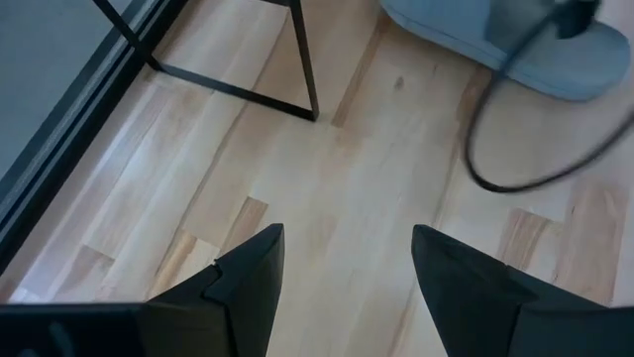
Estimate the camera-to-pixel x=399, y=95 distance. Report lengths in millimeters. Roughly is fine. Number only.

322

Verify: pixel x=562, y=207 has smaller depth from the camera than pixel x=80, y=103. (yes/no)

yes

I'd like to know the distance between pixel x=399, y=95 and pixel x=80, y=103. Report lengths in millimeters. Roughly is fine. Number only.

329

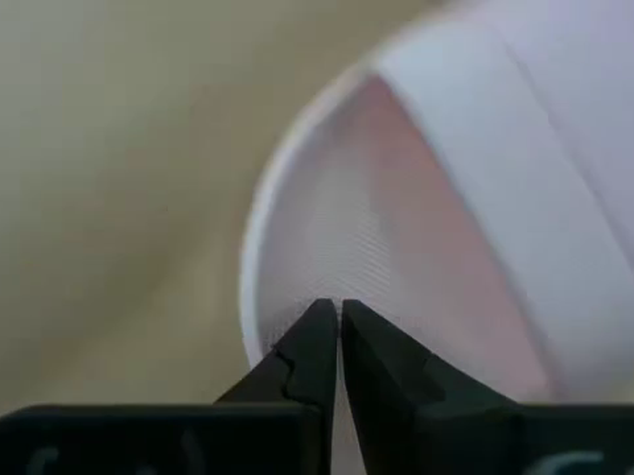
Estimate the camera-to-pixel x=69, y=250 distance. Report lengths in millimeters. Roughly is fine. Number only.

99

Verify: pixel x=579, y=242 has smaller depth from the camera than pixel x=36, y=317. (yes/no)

no

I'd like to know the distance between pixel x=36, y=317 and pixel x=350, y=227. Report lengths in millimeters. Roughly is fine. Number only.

81

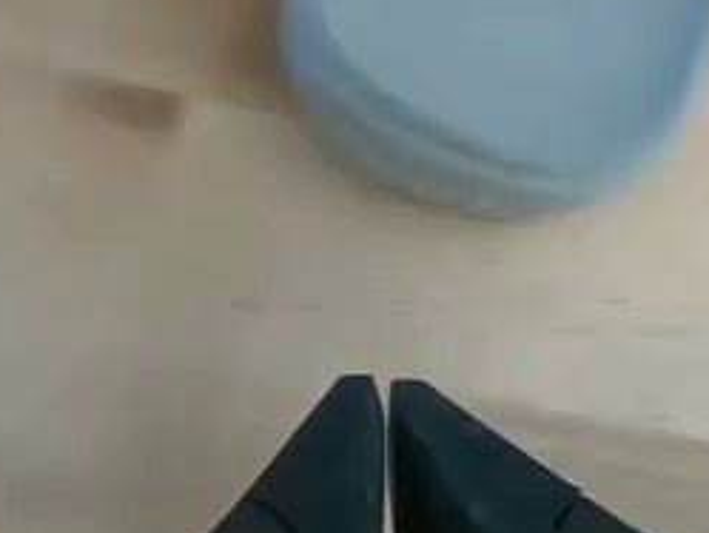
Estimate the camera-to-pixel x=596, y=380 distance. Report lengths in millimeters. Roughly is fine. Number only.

181

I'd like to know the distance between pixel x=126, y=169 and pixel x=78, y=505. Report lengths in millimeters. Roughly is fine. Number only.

61

